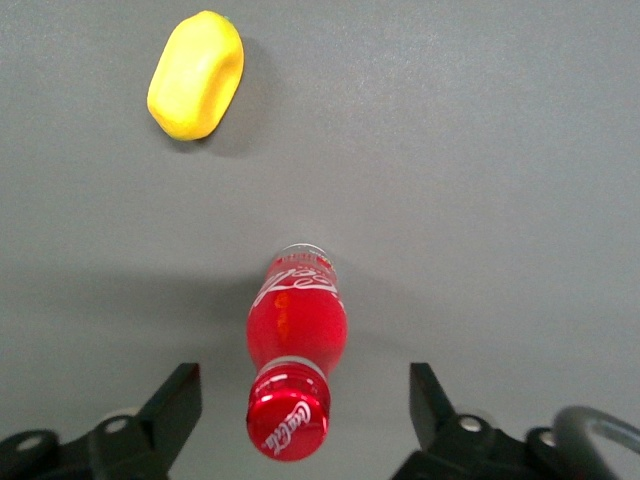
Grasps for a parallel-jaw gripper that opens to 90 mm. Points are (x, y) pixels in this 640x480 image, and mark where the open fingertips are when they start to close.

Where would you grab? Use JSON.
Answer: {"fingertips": [[225, 372], [353, 376]]}

